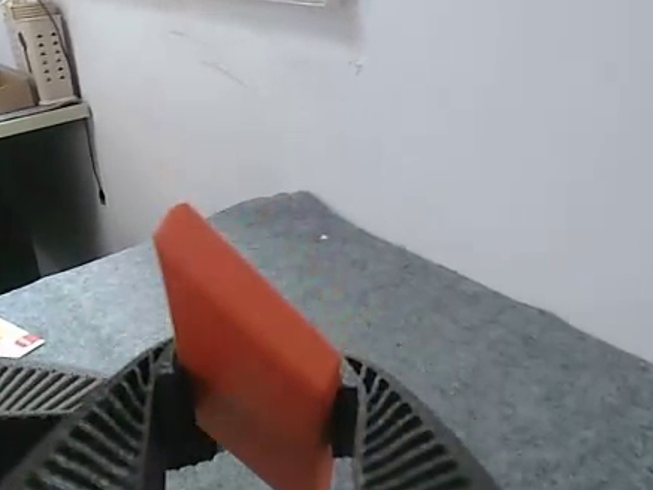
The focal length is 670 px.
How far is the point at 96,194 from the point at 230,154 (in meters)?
0.649

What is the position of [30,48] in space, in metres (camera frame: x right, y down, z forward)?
(-0.595, -0.395, 1.327)

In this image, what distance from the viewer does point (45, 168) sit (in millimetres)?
1739

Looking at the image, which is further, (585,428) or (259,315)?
(585,428)

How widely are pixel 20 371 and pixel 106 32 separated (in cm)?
121.0

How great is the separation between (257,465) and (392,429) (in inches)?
1.34

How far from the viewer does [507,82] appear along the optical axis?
1.942ft

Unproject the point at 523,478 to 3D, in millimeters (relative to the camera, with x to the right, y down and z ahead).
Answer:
(120, 142, 422)

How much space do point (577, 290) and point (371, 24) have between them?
33.4cm

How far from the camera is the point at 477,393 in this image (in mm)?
483

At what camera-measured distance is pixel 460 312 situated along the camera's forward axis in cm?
56.2

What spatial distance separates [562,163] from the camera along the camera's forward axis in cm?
57.4

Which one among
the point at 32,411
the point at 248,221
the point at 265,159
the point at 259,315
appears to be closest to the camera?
the point at 259,315

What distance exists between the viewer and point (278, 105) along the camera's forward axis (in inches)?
34.52

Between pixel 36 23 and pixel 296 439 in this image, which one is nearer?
pixel 296 439

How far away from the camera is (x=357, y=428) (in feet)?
0.329

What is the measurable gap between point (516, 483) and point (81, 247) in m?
1.432

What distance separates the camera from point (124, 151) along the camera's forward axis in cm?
132.8

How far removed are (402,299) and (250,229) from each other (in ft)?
0.738

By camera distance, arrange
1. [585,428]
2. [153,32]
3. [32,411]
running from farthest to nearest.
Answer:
[153,32], [585,428], [32,411]

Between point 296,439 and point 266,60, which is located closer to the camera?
point 296,439

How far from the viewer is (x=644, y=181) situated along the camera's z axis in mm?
525

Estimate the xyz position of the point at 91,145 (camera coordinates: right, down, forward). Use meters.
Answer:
(-0.530, -0.225, 1.500)
